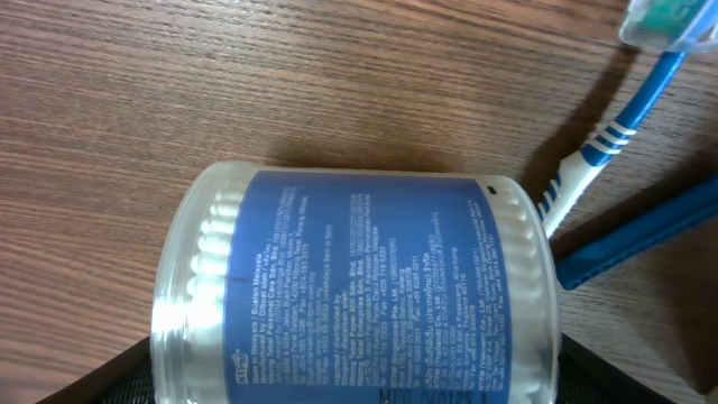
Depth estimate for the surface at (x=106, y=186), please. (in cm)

14.6

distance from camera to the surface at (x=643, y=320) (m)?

0.162

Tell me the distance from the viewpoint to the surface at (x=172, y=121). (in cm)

13.2

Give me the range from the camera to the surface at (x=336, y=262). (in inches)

2.8

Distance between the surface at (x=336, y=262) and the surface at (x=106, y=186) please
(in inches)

4.9

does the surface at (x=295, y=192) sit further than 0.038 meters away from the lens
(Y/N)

Y.

